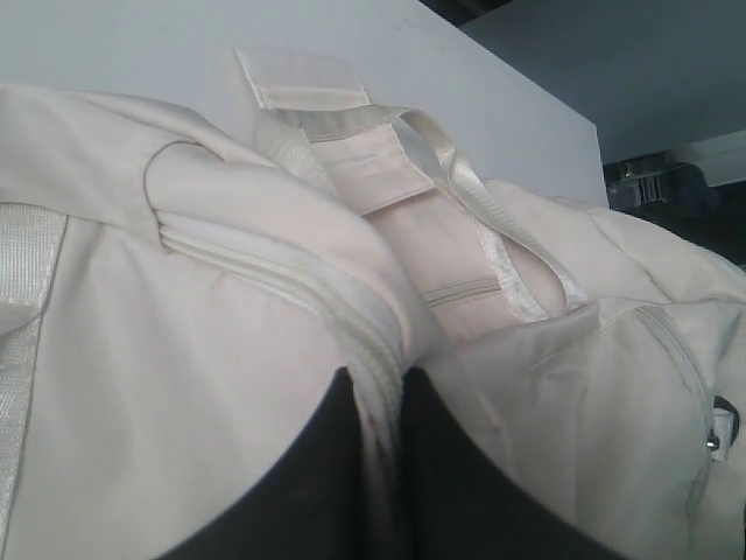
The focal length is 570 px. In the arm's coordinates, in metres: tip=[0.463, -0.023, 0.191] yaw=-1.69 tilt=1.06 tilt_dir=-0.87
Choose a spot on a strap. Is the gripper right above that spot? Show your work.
Strap: at (32, 230)
Spot straight below the gripper: (98, 425)
Gap right in the image ≈ -0.026 m
Gap up in the image ≈ 0.065 m
Image right, in the arm's axes = (cos(yaw), sin(yaw)) = (cos(-1.69), sin(-1.69)) = (-0.119, -0.993)
Image up, in the arm's axes = (-sin(yaw), cos(yaw)) = (0.993, -0.119)
Move = gap right · image right + gap up · image up = -0.026 · (-0.119, -0.993) + 0.065 · (0.993, -0.119) = (0.068, 0.018) m
Goal = tip + move = (0.463, -0.023) + (0.068, 0.018) = (0.531, -0.005) m
Length of the move = √(0.068² + 0.018²) = 0.070 m
Lined up (within 0.02 m)? 0.070 ≥ 0.02, so no
